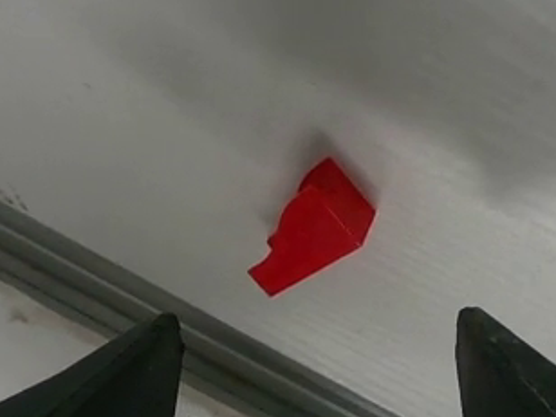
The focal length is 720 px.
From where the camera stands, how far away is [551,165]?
0.514 feet

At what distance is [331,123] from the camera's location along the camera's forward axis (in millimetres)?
170

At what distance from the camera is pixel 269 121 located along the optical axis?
176mm

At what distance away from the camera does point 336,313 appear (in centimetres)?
20.2

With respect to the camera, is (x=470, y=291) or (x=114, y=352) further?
(x=470, y=291)

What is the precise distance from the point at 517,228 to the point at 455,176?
2.0cm

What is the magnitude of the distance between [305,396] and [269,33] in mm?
118

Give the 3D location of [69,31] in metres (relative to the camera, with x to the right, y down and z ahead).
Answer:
(-0.051, -0.043, 0.181)

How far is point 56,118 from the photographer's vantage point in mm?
197

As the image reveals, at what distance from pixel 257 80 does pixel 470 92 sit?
0.163ft

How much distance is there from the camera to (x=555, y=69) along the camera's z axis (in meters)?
0.15

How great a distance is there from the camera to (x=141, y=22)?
0.17m

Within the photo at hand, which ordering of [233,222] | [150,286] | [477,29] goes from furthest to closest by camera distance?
1. [150,286]
2. [233,222]
3. [477,29]

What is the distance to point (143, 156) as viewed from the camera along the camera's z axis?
19.4 centimetres

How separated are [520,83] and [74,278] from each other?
0.492ft

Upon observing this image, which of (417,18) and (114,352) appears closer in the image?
(114,352)

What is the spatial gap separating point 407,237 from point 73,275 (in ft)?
0.36

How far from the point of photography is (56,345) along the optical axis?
9.76 inches

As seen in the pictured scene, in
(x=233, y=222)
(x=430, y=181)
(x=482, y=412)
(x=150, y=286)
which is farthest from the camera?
(x=150, y=286)

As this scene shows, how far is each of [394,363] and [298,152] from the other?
0.07m

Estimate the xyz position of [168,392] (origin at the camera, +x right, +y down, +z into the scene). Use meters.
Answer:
(-0.021, 0.036, 0.139)

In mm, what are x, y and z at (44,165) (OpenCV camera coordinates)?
(-65, -12, 208)

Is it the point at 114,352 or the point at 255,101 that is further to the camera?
the point at 255,101
